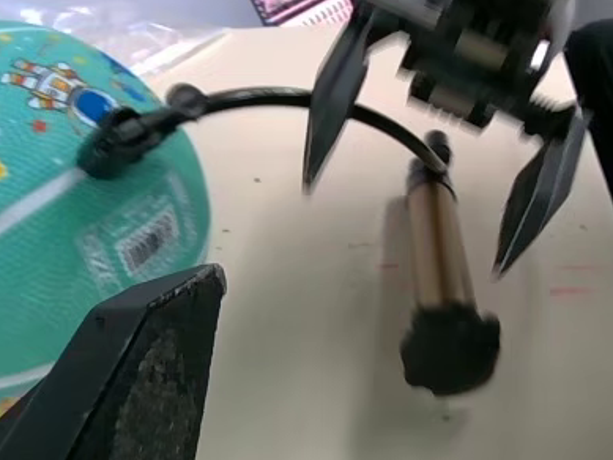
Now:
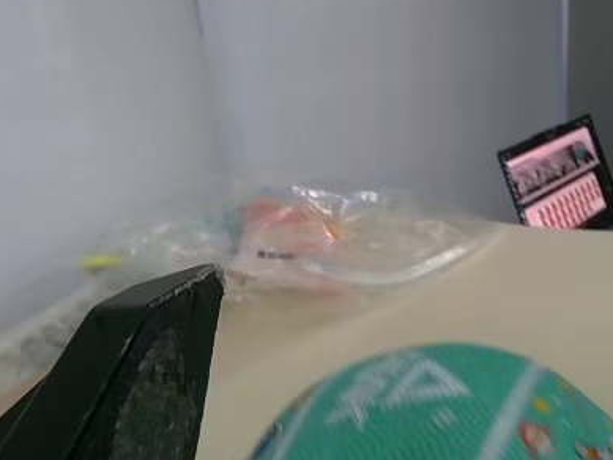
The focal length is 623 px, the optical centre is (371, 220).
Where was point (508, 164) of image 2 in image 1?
out of view
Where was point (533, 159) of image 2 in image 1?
out of view
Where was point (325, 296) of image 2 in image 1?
hidden
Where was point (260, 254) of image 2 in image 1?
out of view
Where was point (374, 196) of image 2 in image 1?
[86, 9]
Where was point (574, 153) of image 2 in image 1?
out of view
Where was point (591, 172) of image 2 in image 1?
out of view
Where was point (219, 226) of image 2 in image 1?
out of view
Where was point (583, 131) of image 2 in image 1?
out of view
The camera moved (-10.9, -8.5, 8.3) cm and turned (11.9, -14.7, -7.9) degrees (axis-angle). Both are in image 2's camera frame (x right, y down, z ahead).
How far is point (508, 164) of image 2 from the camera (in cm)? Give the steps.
In image 1: out of view, so can't triangulate
Depth ≈ 104.5 cm
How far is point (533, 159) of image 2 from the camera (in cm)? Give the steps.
In image 1: out of view, so can't triangulate
Depth ≈ 109.1 cm
